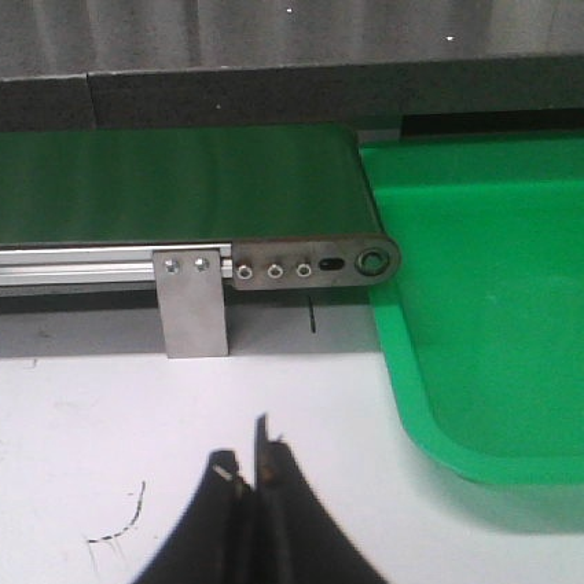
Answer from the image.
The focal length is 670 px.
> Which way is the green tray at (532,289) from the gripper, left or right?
Right.
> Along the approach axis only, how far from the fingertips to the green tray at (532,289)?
11.3 inches.
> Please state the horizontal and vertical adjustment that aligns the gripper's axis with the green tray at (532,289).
Right: 6.6 inches, down: 2.2 inches.
